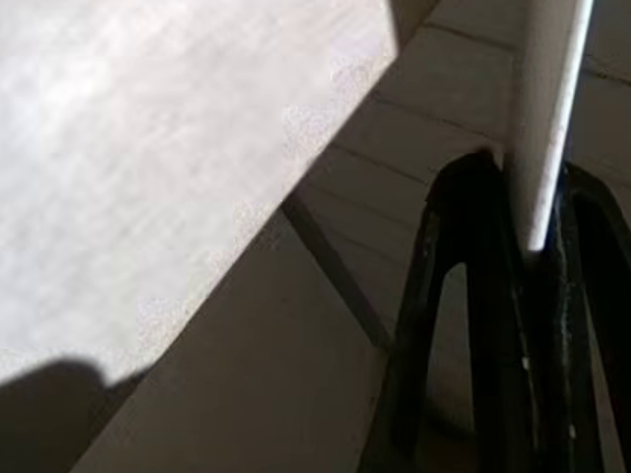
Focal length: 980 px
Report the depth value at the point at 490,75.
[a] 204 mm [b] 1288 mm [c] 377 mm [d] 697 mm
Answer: d
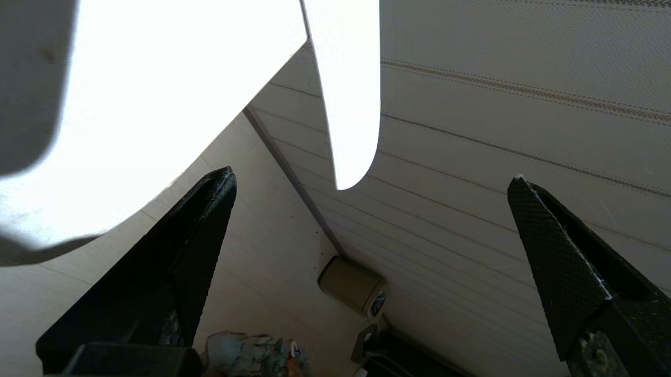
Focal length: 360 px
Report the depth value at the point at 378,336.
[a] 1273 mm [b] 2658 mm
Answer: b
